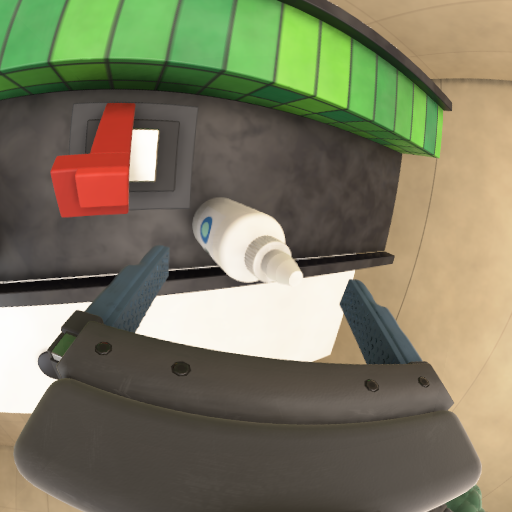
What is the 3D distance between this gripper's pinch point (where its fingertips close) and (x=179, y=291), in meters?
0.176

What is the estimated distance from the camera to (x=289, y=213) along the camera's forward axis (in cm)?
36.8

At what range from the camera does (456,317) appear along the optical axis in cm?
95.8

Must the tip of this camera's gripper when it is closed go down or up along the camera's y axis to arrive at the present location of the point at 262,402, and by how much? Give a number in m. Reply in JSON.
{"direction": "down", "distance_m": 0.020}

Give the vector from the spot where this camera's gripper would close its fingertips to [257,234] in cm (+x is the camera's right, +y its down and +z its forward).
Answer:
(-0.1, -3.1, 6.1)

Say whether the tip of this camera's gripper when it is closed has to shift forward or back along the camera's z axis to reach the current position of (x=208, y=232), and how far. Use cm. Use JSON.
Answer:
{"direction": "forward", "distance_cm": 9.4}

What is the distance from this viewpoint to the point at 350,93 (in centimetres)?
24.0

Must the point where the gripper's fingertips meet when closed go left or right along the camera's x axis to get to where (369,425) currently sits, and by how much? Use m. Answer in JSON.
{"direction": "right", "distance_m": 0.025}

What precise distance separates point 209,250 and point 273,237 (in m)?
0.072

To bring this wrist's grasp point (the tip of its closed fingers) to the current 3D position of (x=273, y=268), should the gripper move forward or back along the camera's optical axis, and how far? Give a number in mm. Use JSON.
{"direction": "forward", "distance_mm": 35}

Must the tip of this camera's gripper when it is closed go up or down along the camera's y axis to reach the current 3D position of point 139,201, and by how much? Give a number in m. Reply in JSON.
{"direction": "up", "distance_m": 0.068}

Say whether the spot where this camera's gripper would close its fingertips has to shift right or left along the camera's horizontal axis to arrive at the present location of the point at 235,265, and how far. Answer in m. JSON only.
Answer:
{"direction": "left", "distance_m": 0.020}

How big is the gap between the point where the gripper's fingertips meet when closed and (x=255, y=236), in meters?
0.067

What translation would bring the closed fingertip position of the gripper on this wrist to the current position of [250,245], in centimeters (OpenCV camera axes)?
(-0.7, -2.2, 5.6)

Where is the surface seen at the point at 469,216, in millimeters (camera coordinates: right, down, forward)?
(993, -184, 882)

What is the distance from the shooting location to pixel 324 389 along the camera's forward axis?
56 mm

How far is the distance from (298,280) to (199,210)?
163 millimetres

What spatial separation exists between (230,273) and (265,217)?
0.194 feet

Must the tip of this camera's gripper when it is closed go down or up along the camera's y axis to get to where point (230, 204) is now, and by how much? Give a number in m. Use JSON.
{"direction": "up", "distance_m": 0.067}

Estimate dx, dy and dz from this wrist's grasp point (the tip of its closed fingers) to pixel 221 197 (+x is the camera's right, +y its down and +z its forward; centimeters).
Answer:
(-4.5, -8.5, 15.4)
